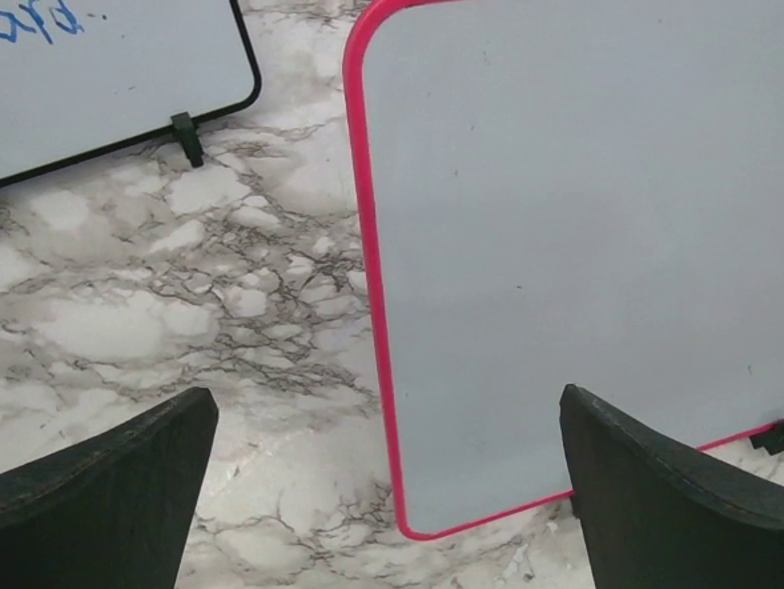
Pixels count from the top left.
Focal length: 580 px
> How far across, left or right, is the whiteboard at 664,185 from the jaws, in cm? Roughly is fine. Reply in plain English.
With respect to the gripper tips, the lateral displacement of the whiteboard at 664,185 is 12 cm right.
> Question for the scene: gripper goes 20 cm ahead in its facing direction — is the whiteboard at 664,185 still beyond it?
No
